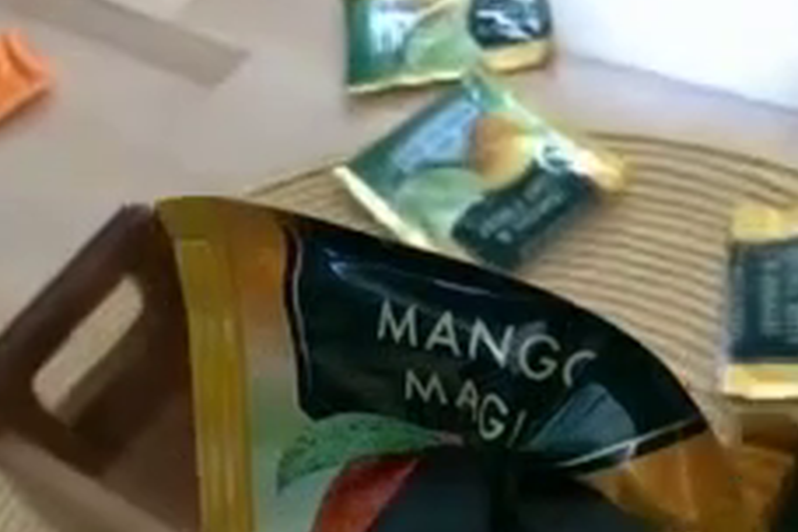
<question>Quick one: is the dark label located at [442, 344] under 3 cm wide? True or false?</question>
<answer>True.</answer>
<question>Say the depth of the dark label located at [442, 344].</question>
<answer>10.4 cm.</answer>
